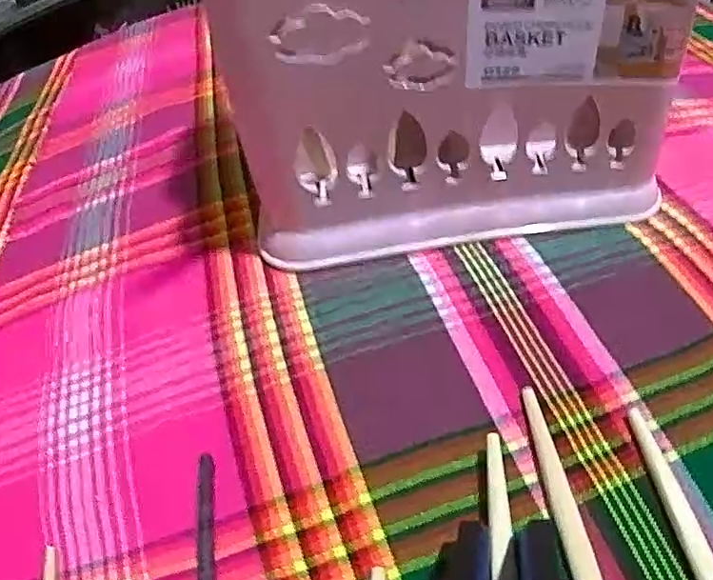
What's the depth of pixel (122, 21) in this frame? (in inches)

Roughly 40.3 in from the viewpoint.

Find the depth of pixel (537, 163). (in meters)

I'd estimate 0.179 m.

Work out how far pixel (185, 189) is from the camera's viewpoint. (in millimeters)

It's 244 mm away.

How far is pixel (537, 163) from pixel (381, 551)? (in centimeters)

Close to 12.6 cm.

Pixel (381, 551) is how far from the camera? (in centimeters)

Pixel (381, 551) sits about 12.5 cm away.

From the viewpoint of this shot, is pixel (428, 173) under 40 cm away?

yep

